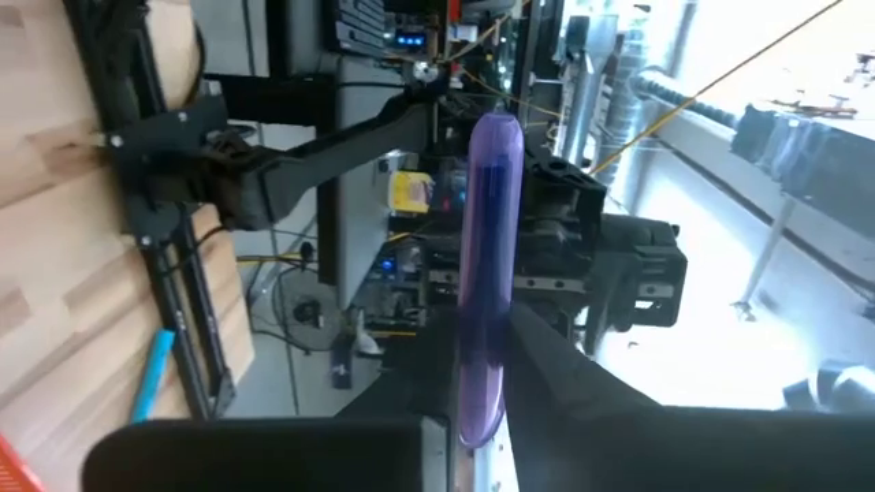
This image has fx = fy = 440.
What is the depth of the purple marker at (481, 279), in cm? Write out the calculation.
True span ≈ 1.1 cm
Opposite edges: (459, 278), (511, 282)
Apparent span = √((511 − 459)² + (282 − 278)²) = 52 px
Distance = focal length × true span ÷ apparent span = 440 × 1.1 ÷ 52 = 9.3 cm
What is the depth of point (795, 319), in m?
2.872
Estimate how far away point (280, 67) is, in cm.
73.7
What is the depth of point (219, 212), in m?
0.466
